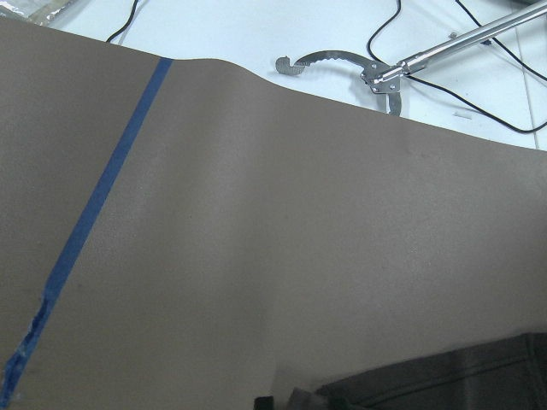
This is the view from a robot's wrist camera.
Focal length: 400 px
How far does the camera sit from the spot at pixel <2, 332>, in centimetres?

About 21.1 centimetres from the camera.

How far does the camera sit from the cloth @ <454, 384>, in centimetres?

About 23.0 centimetres from the camera.

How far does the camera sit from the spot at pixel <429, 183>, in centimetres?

About 29.7 centimetres from the camera.

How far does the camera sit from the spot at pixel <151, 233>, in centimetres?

About 24.9 centimetres from the camera.

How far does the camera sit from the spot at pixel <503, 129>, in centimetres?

About 48.6 centimetres from the camera.

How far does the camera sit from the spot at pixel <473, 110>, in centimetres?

About 49.4 centimetres from the camera.

